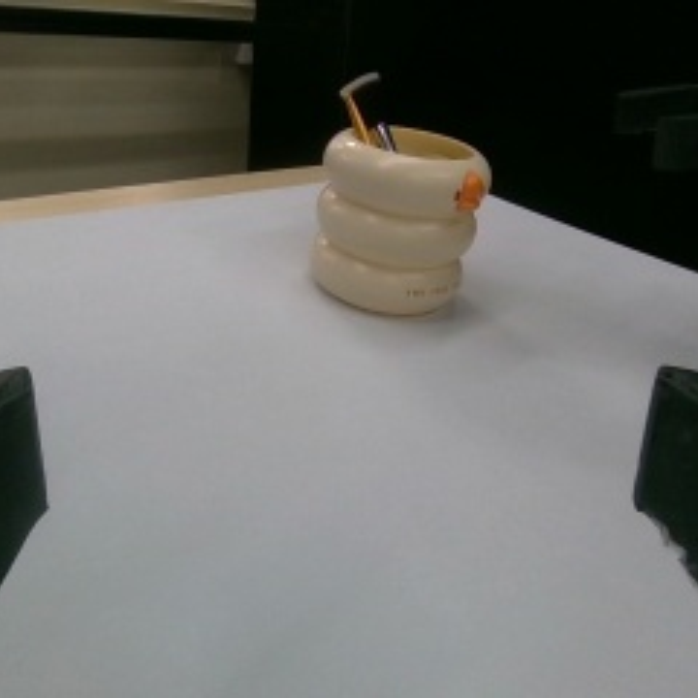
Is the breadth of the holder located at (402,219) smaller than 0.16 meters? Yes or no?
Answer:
yes
